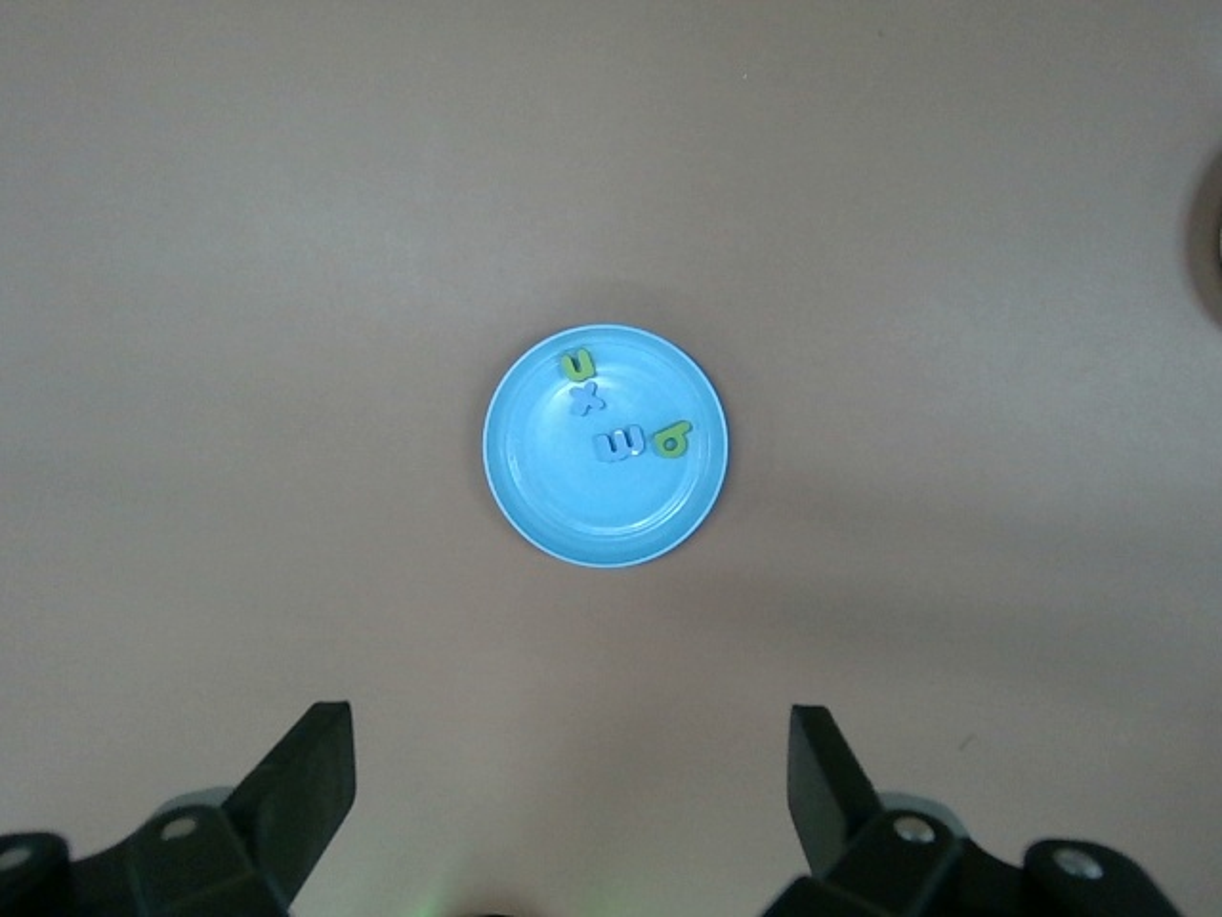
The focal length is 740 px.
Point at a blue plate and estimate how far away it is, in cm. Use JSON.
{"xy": [604, 430], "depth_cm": 62.1}
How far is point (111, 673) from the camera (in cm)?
66.8
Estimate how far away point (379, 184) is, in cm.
60.1
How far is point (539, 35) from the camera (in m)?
0.582
